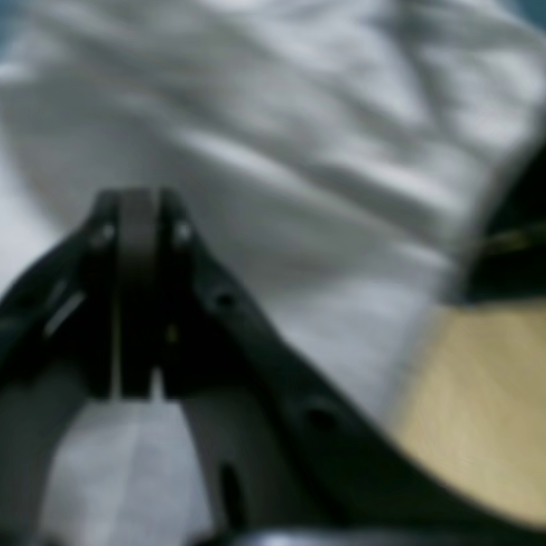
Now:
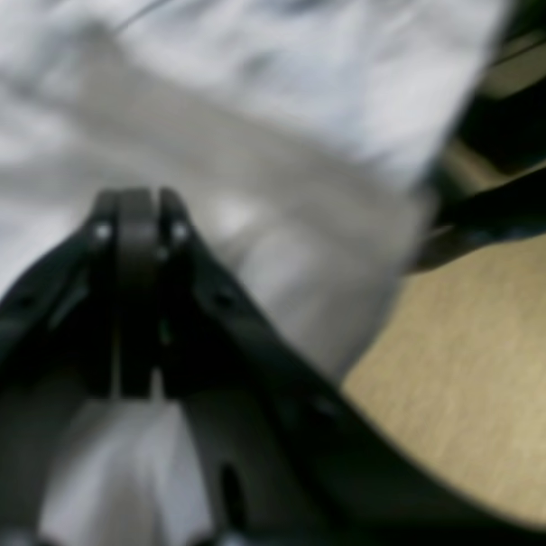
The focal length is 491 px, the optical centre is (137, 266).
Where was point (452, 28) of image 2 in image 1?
[510, 92]
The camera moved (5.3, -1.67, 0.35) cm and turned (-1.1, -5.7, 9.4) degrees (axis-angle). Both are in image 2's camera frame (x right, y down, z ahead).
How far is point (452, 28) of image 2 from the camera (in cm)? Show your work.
Same point in image 1: (510, 92)
Lens distortion: small
With the camera's turn undone = (510, 92) rotated by (1.1, 5.7, -9.4) degrees = (558, -2)
Parallax in x = 558 - 452 = 106 px
Pixels from centre = 558 - 137 = 421 px
Depth = (focal length * move right - pixels from centre * move ahead) / parallax = (491 * 5.3 - 421 * 0.35) / 106 = (2602.3 - 147.35) / 106 = 2454.95 / 106 = 23.2 cm
